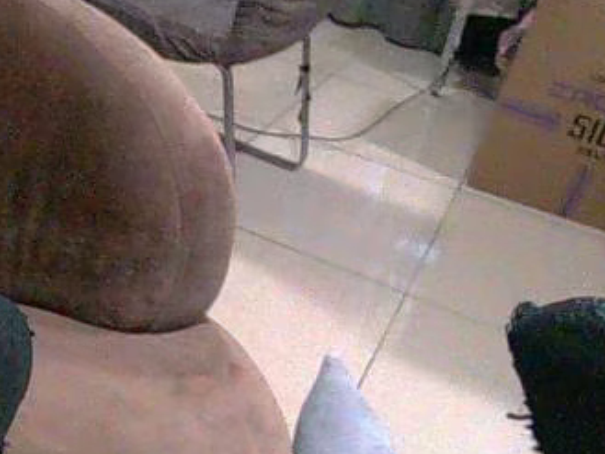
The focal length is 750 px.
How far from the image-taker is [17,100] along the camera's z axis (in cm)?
67.1

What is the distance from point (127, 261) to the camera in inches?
26.98

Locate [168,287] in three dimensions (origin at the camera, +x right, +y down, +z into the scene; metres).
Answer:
(-0.130, 0.060, 0.711)

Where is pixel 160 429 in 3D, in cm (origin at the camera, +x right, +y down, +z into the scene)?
(-12.1, 17.3, 62.3)

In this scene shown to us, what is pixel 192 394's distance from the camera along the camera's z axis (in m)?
0.678

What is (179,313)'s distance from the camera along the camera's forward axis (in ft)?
2.434

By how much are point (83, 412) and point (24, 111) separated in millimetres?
281

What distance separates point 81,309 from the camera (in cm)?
71.8

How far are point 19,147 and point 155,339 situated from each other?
0.229 meters

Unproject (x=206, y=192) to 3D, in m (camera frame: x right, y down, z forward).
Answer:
(-0.091, -0.032, 0.706)

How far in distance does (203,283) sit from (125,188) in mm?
134

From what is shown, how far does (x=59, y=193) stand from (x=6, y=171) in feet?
0.184

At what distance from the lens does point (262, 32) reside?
1430 millimetres

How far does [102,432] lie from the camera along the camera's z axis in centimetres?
59.7

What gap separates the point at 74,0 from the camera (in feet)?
2.334

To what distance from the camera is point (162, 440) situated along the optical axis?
611mm
